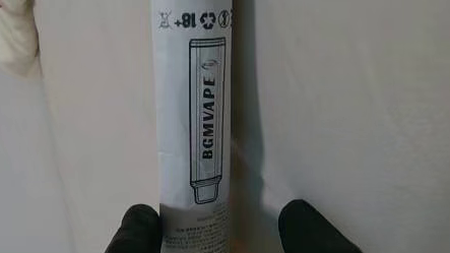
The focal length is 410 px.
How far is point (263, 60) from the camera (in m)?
0.091
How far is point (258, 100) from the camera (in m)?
0.095
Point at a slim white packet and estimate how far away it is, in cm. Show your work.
Position in the image: (195, 133)
Edge pixels: (156, 133), (231, 133)
Span in the image = 231 - 156 = 75 px
True span ~ 1.8 cm
Distance from the camera = focal length * true span / span in the image = 410 * 1.8 / 75 = 9.8 cm
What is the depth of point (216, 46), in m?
0.092
